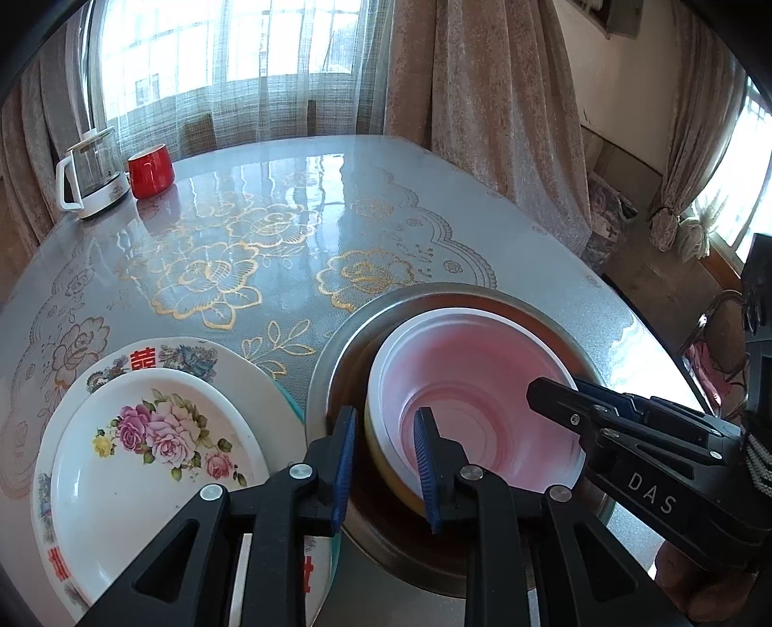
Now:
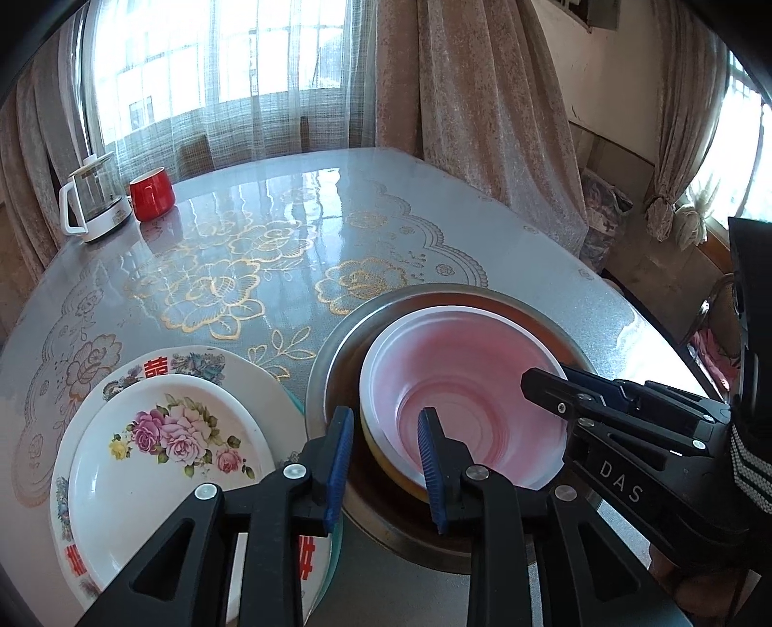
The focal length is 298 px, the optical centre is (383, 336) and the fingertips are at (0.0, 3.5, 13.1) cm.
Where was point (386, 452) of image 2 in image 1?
[390, 458]
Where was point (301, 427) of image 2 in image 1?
[299, 432]
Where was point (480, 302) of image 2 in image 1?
[492, 306]
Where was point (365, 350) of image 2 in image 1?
[374, 351]
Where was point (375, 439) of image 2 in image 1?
[380, 445]
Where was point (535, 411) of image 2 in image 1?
[541, 422]
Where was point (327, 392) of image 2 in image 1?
[330, 393]
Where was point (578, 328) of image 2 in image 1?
[585, 336]
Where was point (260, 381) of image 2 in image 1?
[253, 380]
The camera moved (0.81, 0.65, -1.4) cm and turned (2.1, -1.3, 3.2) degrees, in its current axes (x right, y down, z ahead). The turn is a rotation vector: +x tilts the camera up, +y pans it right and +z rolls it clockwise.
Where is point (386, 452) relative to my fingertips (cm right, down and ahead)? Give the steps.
Same point in image 1: (390, 458)
Lens distortion: too large to triangulate
Depth ~ 11.2 cm
Right of the camera ~ 0.1 cm
Down from the camera ~ 4.6 cm
From the fingertips = (right, down, depth) - fingertips = (0.1, 4.6, 11.2) - (0.0, 3.5, 13.1) = (0.1, 1.1, -1.9) cm
Between the fingers? yes
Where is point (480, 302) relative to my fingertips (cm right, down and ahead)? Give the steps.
Same point in image 1: (492, 306)
Lens distortion: too large to triangulate
Depth ~ 19.5 cm
Right of the camera ~ 6.6 cm
Down from the camera ~ -2.4 cm
From the fingertips = (right, down, depth) - fingertips = (6.6, -2.4, 19.5) - (0.0, 3.5, 13.1) = (6.6, -5.9, 6.4) cm
Between the fingers? no
